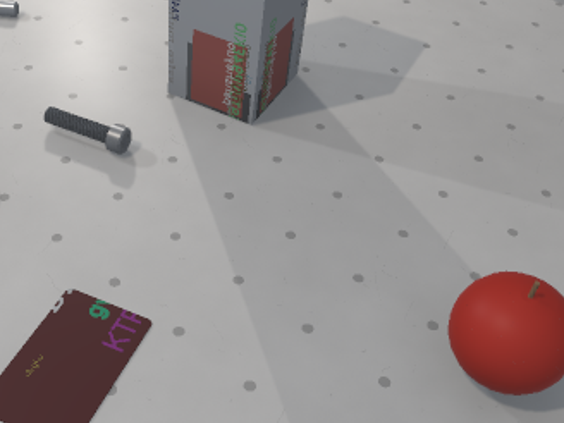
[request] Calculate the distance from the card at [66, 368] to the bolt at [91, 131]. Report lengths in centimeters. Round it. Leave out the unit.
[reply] 18
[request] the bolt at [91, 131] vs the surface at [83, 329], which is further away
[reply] bolt at [91, 131]
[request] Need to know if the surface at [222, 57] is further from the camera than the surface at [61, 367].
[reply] yes
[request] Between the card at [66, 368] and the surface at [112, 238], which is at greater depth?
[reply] surface at [112, 238]
